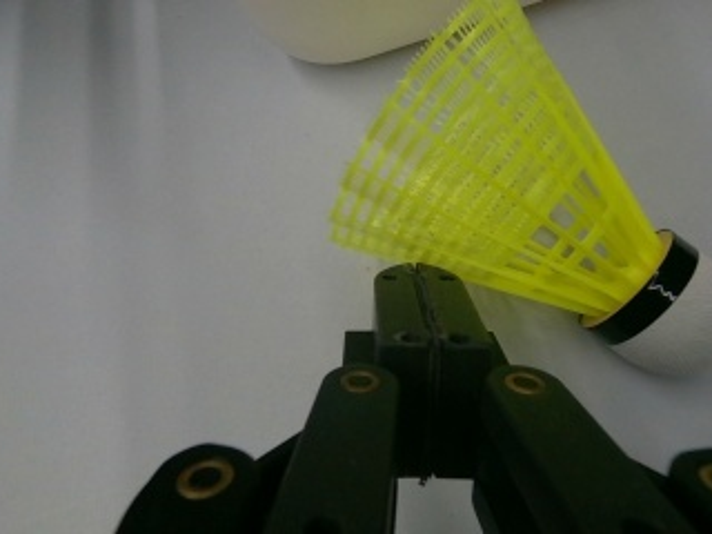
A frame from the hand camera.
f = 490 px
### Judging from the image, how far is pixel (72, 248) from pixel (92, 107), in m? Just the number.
0.058

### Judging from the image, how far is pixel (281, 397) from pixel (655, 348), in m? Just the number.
0.087

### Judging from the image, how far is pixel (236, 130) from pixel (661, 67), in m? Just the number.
0.131

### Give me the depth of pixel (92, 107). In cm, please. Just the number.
18.2

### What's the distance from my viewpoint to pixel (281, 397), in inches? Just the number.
5.0

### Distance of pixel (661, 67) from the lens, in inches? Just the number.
5.4

